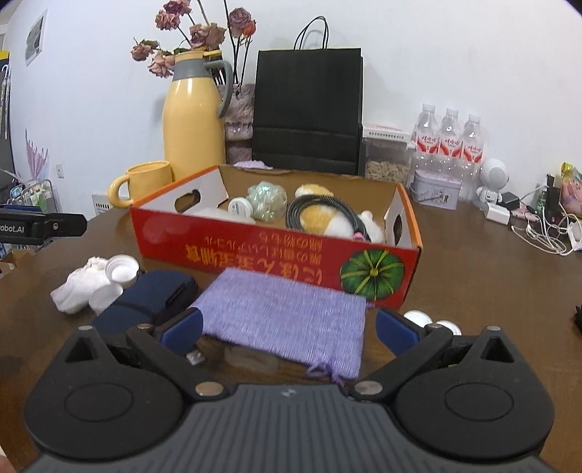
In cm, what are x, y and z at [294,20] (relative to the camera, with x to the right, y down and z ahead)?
(1.1, -59.7, 54.8)

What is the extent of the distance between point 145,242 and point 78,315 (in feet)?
0.42

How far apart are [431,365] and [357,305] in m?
0.17

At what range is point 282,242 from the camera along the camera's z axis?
24.9cm

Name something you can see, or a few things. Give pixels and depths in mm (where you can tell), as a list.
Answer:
- white cloth [78,287]: 240 mm
- coiled black cable [321,203]
- dark blue case [153,299]: 205 mm
- small clear bottle [266,201]
- purple knitted pouch [286,319]: 212 mm
- red cardboard box [276,251]: 255 mm

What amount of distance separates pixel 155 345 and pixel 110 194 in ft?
1.56

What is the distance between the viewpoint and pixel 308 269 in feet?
0.84

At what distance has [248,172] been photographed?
0.47 m

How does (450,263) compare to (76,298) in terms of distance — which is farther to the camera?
(450,263)

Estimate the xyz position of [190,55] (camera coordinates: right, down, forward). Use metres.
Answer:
(-0.206, -0.388, 0.437)

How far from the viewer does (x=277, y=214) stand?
0.42m

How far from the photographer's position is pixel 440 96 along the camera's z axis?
21.00 inches

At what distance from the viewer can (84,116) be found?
2.968ft

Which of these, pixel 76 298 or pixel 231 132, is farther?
pixel 231 132

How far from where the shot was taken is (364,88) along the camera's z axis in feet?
1.94

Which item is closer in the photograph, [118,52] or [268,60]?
[268,60]

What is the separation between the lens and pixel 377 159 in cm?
55.3

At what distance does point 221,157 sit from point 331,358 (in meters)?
0.51
